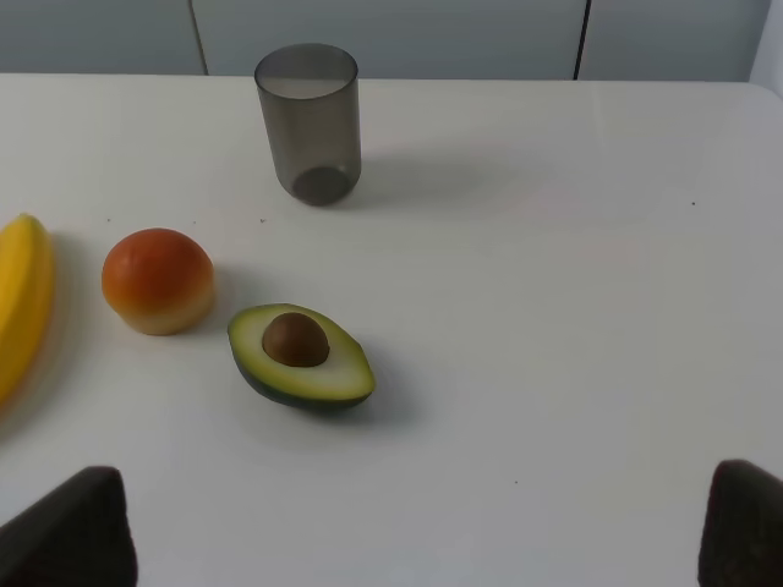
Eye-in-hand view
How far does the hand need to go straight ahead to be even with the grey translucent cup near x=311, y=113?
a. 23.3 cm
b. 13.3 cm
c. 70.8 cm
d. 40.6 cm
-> d.
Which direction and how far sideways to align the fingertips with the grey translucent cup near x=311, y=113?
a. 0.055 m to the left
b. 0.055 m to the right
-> a.
